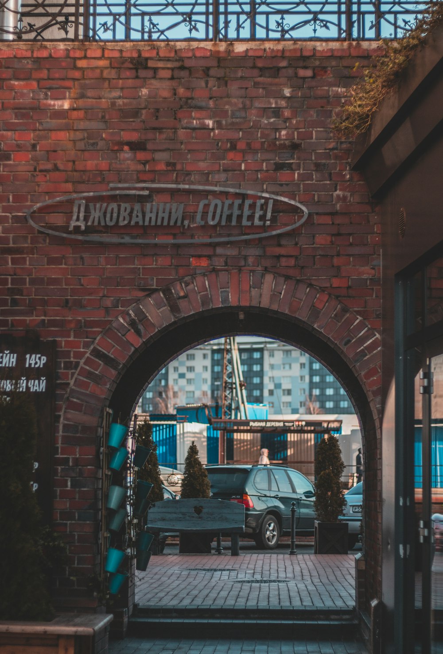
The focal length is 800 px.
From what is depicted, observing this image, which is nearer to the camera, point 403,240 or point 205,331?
point 403,240

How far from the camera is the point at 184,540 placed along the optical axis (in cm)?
1455

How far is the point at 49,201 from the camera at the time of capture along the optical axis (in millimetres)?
6844

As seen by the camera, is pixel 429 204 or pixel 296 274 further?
pixel 296 274

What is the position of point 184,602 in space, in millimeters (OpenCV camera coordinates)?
(-402, 2958, 8562)

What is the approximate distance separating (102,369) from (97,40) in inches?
114

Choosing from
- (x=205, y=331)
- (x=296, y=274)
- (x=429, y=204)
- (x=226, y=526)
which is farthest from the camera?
(x=226, y=526)

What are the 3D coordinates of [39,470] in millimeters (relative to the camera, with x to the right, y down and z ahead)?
(-1501, 1184, 6574)

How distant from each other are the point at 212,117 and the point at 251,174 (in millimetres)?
595

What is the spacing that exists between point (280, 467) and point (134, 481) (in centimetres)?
868

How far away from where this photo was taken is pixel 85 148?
6914mm

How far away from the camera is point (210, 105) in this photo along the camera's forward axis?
271 inches

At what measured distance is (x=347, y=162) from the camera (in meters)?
6.82

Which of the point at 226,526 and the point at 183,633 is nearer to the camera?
the point at 183,633

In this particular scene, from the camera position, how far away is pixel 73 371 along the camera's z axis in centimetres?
673

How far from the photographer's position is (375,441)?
6.97m

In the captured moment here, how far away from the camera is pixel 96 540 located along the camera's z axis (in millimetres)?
6594

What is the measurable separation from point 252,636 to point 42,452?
9.51 ft

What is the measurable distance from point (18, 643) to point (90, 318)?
8.50 feet

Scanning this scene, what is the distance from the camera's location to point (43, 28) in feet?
22.9

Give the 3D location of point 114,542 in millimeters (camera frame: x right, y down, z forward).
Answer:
(-1035, 2076, 7688)

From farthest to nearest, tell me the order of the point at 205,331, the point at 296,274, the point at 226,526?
the point at 226,526 > the point at 205,331 > the point at 296,274

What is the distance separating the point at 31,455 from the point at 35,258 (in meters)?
1.86
